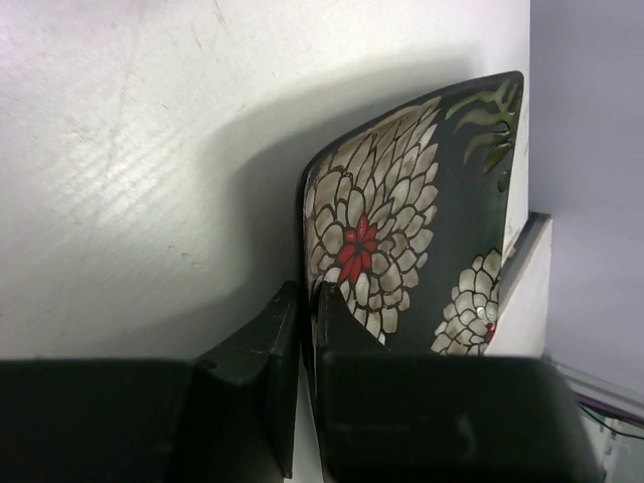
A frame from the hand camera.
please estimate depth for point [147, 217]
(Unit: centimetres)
9.0

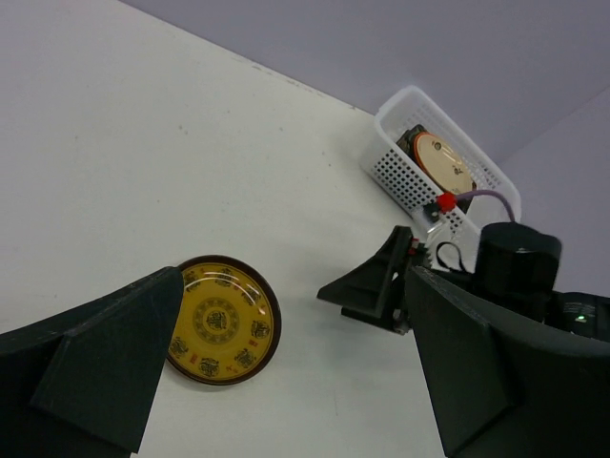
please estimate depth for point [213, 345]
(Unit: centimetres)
40.6

